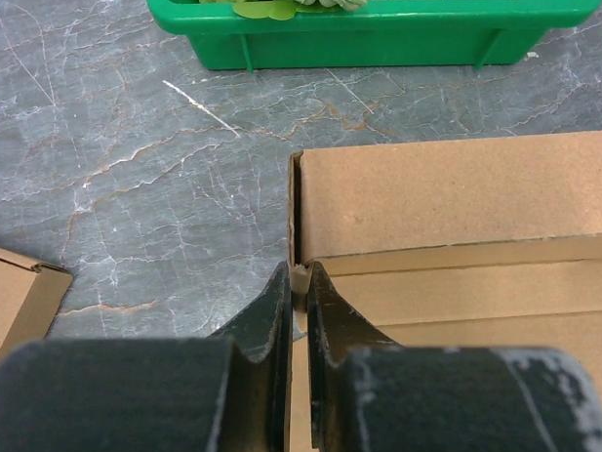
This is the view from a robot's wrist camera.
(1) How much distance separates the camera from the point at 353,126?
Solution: Close to 25 cm.
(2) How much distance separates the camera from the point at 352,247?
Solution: Close to 9 cm.
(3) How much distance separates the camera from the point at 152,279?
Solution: Close to 23 cm.
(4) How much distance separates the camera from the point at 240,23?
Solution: Close to 20 cm.
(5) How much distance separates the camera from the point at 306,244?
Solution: Close to 9 cm.
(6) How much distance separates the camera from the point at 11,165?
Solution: Close to 25 cm.
